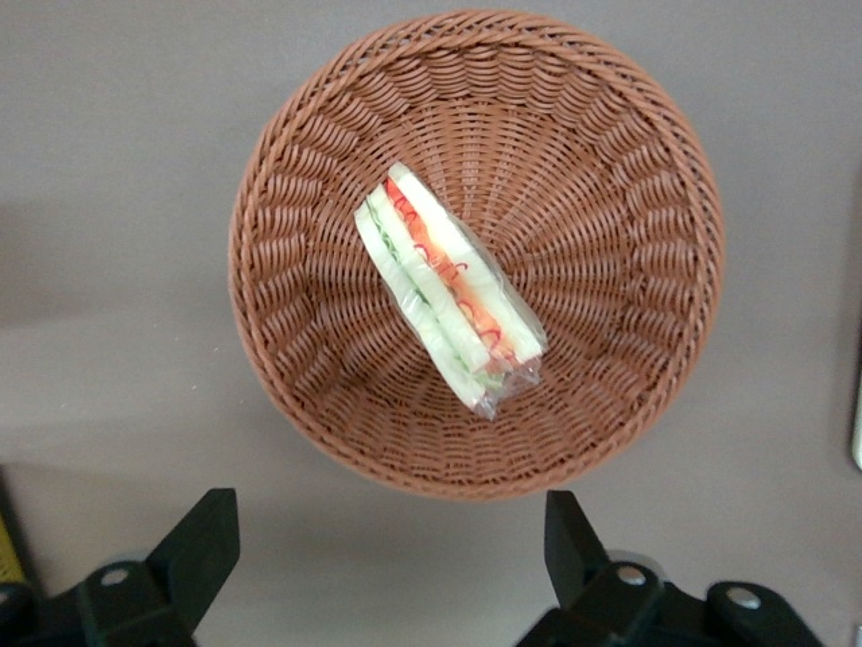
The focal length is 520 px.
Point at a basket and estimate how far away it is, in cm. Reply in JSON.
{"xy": [620, 162], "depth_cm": 32.0}
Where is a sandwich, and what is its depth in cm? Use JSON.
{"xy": [447, 287], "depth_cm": 27.0}
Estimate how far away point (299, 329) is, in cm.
35.0
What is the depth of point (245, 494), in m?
0.417
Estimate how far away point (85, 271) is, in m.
0.365
